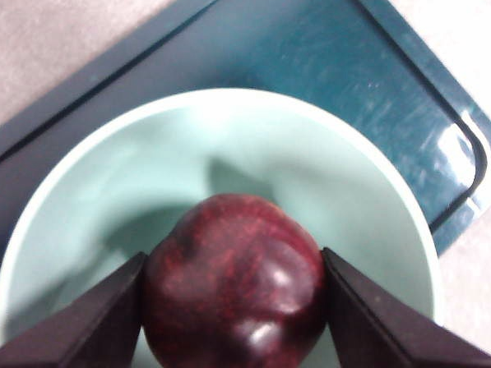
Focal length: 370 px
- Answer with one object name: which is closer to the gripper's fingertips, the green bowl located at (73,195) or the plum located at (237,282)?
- the plum
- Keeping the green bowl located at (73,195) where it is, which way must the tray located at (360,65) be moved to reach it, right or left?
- left
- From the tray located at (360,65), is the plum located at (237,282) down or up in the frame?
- down
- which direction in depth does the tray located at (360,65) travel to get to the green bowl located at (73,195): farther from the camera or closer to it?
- closer
